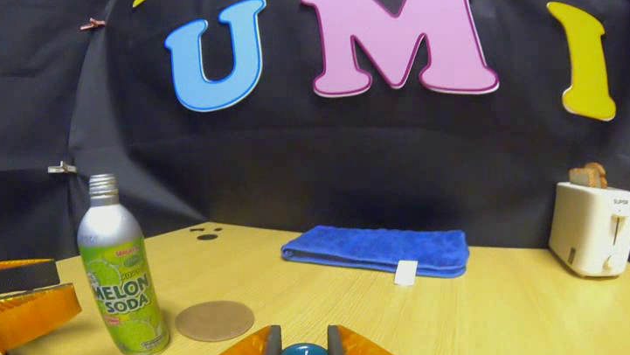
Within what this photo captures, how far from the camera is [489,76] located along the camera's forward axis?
0.432 meters

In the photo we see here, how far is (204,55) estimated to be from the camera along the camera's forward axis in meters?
0.694

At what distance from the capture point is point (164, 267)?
0.470 meters

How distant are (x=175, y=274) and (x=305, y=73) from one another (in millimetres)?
543

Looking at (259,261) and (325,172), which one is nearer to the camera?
(259,261)

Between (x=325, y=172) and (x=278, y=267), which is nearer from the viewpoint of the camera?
(x=278, y=267)

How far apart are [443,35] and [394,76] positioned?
5.89 inches

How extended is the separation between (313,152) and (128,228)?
47.9 cm

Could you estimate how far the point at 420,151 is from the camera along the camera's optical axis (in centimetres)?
54.0

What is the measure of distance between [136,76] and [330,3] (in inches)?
29.78

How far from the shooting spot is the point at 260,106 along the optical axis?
25.99 inches

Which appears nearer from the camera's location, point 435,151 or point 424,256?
point 424,256

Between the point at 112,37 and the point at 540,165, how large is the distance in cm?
161.0

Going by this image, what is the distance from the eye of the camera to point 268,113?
65.8 cm

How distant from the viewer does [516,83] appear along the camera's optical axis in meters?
0.409

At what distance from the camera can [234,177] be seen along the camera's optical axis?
0.745 m

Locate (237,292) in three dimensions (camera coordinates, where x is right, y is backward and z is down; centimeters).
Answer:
(-11.5, -37.3, 19.1)

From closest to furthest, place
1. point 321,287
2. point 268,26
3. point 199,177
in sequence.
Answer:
point 321,287 → point 268,26 → point 199,177

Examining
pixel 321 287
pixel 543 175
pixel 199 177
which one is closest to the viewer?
pixel 321 287

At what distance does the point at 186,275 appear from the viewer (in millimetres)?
430

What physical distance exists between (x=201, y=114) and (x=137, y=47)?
20.20 inches

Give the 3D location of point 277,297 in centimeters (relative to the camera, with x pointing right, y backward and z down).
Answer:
(-5.2, -35.6, 18.8)

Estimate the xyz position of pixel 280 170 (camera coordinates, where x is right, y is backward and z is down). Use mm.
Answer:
(-82, -681, -21)
